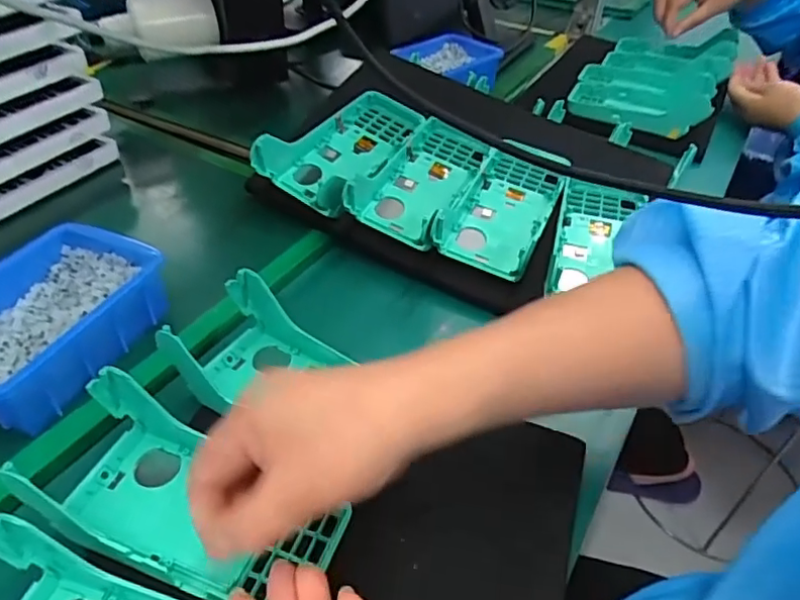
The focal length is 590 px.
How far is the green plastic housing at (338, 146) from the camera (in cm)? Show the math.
Endpoints: (378, 91), (286, 193)
Physical size ≈ 12.9 cm
Size in the image = √((378 − 286)² + (193 − 91)²) = 137 px
Depth = focal length × physical size / size in the image = 590 × 12.9 / 137 = 55.6 cm
